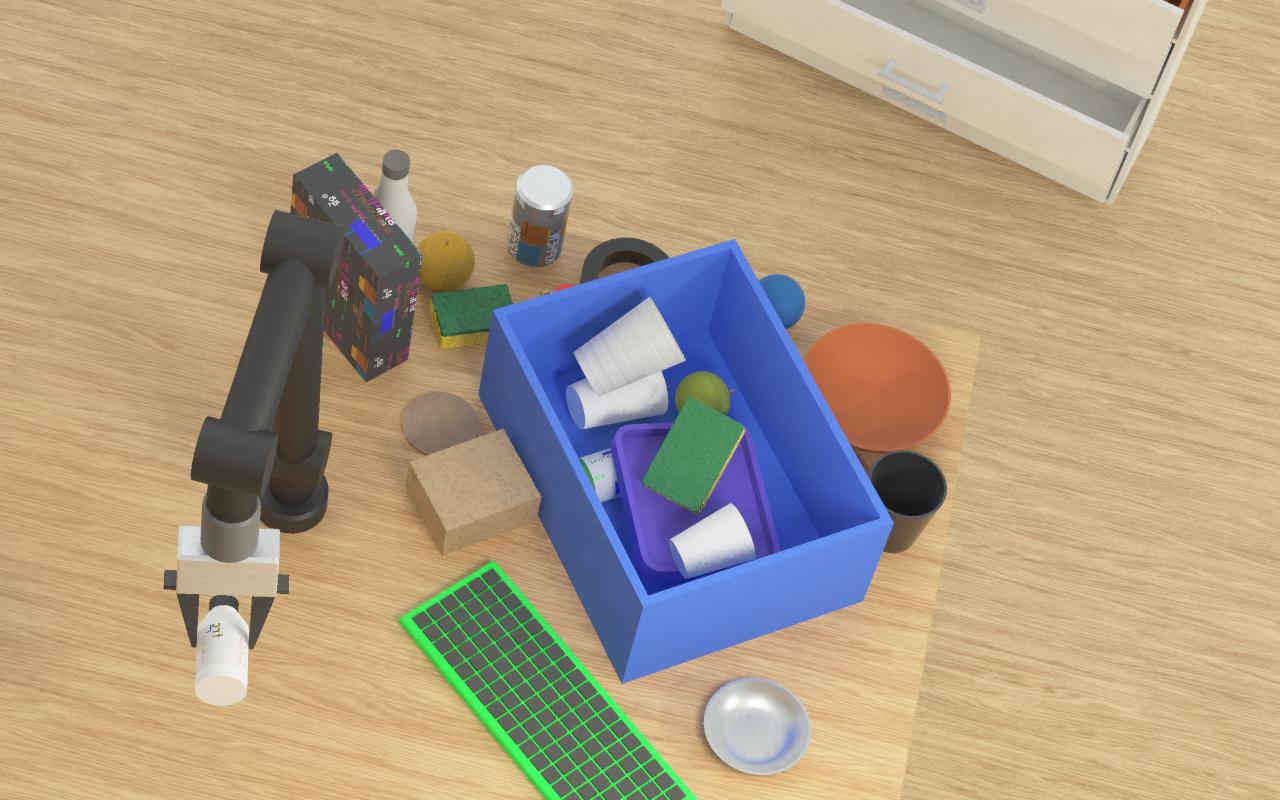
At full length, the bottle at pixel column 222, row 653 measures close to 0.12 m.
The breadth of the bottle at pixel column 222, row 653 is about 0.05 m.
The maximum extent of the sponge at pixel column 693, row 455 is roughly 0.11 m.
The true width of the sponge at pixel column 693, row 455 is 0.07 m.
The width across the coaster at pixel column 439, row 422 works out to 0.09 m.
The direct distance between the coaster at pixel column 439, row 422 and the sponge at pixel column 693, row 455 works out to 0.31 m.
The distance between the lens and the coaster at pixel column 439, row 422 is 3.60 m.
